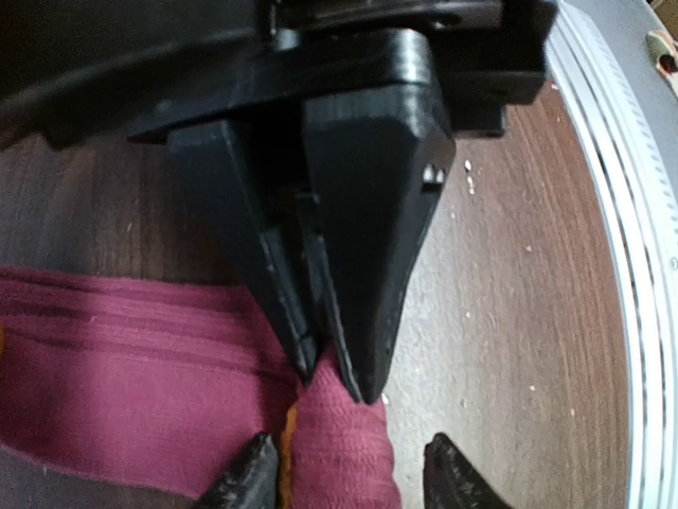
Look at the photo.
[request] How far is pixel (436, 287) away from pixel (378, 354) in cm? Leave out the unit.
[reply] 6.1
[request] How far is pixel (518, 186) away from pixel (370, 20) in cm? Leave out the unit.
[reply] 13.8
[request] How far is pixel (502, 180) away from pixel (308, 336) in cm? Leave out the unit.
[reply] 12.6
